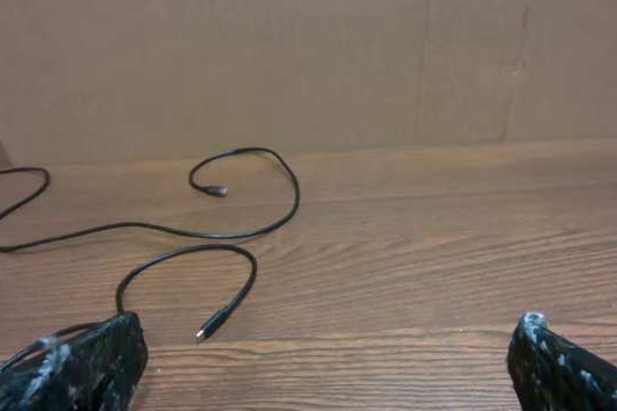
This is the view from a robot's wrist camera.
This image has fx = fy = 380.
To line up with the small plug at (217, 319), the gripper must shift left.
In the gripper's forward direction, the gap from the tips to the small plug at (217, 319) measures 16.5 centimeters.
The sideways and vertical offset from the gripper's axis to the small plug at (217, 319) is 9.3 centimeters to the left and 15.1 centimeters down.
